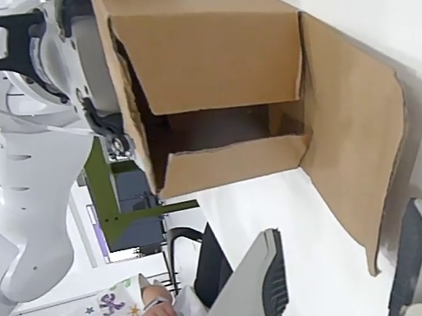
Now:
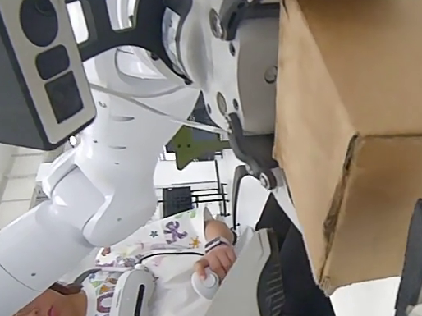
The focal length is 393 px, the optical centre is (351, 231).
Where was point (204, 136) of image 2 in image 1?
[129, 207]
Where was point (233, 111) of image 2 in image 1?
[85, 96]
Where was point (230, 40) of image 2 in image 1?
[69, 37]
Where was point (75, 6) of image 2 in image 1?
out of view
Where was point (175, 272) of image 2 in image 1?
out of view
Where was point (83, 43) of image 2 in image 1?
out of view
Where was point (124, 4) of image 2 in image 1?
out of view
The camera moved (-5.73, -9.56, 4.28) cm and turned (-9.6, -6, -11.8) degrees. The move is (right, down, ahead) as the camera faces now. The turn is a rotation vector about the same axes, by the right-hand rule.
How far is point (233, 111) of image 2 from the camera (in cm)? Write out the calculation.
Same point in image 1: (85, 96)
Lens distortion: too large to triangulate
Depth ≈ 19.1 cm
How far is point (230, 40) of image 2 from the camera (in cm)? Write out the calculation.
Same point in image 1: (69, 37)
Lens distortion: too large to triangulate
Depth ≈ 16.4 cm
